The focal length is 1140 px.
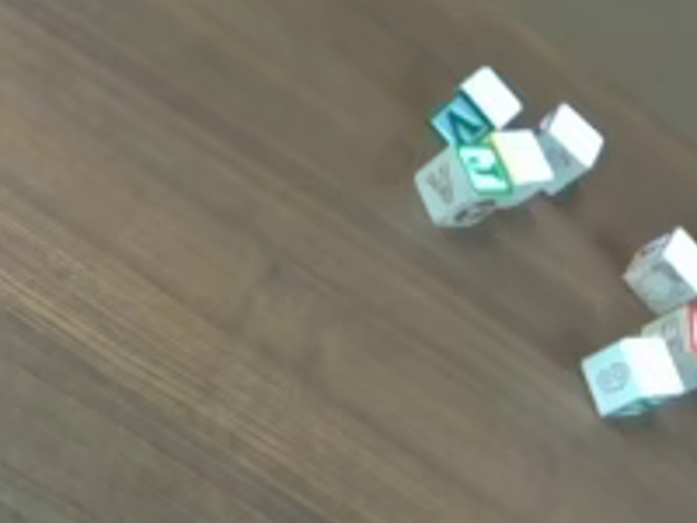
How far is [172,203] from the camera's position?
1.594 feet

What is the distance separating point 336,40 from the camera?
607mm

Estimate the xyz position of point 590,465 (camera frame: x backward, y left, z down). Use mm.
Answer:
(-564, -112, 98)

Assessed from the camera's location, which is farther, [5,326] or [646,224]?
[646,224]

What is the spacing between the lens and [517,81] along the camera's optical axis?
0.686 metres

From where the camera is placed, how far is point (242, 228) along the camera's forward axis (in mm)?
503

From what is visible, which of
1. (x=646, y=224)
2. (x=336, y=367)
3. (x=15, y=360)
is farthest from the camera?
(x=646, y=224)

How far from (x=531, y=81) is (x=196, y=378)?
33.0 centimetres

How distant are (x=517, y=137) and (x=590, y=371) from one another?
0.122m

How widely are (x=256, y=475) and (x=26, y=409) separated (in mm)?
98

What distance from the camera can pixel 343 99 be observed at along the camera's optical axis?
58.7 centimetres

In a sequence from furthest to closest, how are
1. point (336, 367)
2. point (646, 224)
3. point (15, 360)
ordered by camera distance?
point (646, 224) → point (336, 367) → point (15, 360)

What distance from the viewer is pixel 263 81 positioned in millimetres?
559

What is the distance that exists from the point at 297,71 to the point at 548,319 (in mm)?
176

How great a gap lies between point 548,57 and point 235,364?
341 millimetres

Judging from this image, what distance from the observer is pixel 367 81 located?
60.6 centimetres

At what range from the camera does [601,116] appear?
2.358ft

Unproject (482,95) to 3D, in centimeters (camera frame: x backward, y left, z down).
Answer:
(-60.6, -6.4, -8.2)

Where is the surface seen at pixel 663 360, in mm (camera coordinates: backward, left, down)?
(-584, -148, 50)

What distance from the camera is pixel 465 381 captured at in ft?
1.768

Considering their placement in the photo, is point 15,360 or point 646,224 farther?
point 646,224

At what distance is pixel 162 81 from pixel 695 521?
0.336m
